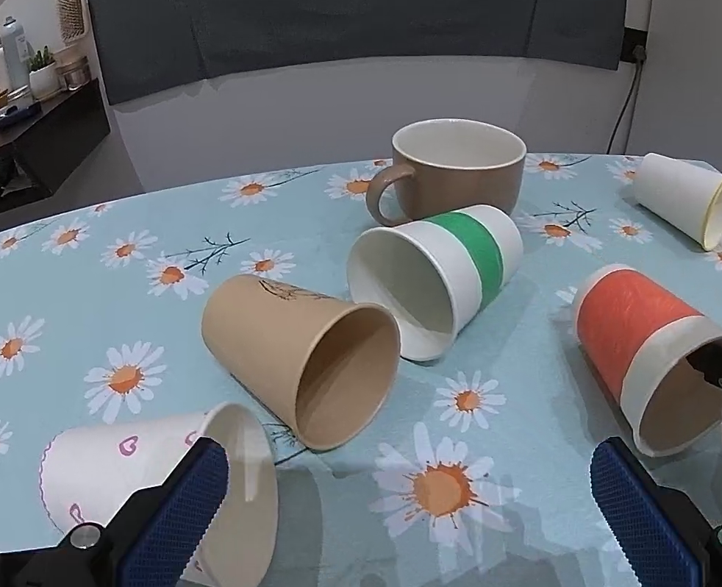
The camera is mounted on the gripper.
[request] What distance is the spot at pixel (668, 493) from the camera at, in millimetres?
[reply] 72
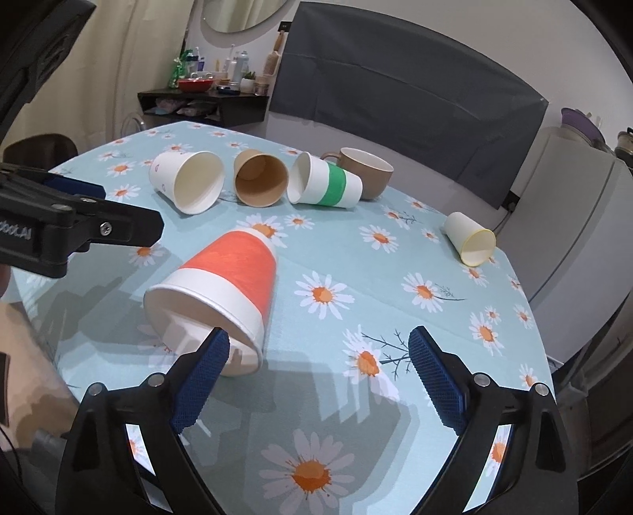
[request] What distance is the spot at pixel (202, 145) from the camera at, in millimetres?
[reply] 437
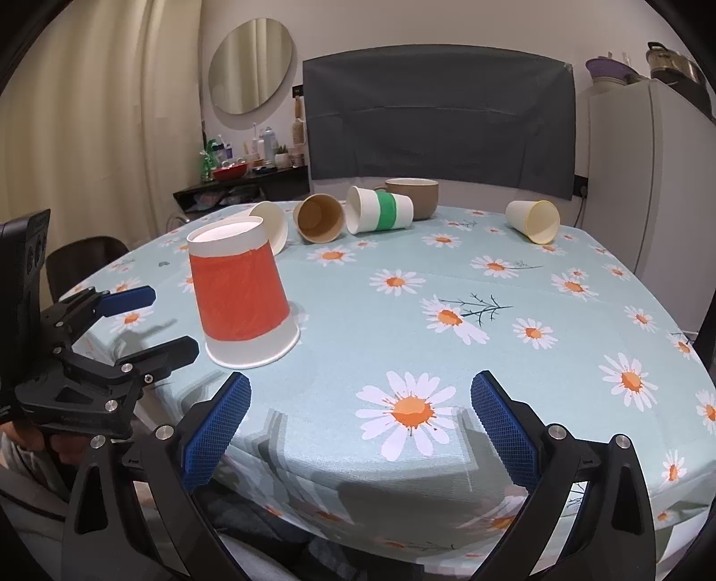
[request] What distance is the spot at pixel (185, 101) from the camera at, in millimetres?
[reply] 1006
